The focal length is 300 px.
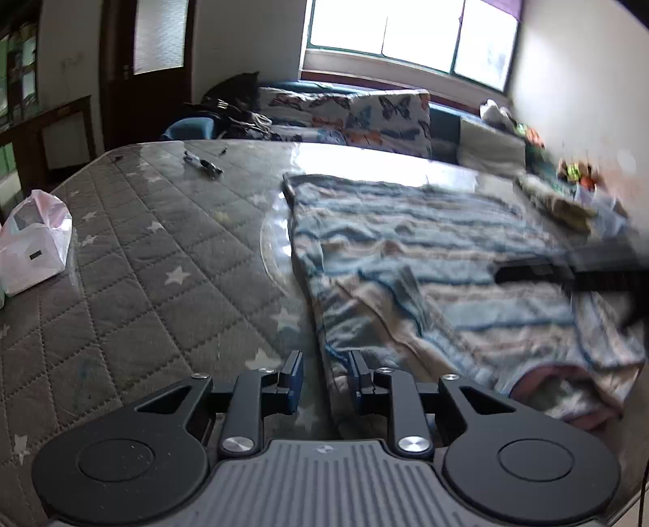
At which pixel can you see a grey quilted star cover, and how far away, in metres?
(142, 264), 0.241 metres

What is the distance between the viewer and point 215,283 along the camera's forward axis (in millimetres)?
234

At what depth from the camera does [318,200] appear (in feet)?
1.162

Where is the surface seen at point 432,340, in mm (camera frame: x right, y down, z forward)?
(76, 40, 205)

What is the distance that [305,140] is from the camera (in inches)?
60.98

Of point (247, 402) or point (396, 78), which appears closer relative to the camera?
point (247, 402)

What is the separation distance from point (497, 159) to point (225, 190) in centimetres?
205.7

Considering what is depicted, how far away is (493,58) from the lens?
198.7cm

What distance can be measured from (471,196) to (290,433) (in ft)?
1.533

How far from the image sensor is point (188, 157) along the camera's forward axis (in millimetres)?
452

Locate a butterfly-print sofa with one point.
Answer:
(365,118)

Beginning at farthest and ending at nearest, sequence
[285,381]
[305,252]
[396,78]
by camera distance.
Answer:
[396,78]
[305,252]
[285,381]

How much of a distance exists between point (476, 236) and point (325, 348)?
27.8 cm

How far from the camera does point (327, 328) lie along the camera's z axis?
0.197 metres

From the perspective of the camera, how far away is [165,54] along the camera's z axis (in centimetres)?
161.9

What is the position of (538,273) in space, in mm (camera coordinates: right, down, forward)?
(129, -7, 151)

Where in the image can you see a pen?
[203, 164]

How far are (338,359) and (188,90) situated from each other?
7.382 feet

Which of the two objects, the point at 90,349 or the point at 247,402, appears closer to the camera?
the point at 247,402

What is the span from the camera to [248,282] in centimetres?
24.1
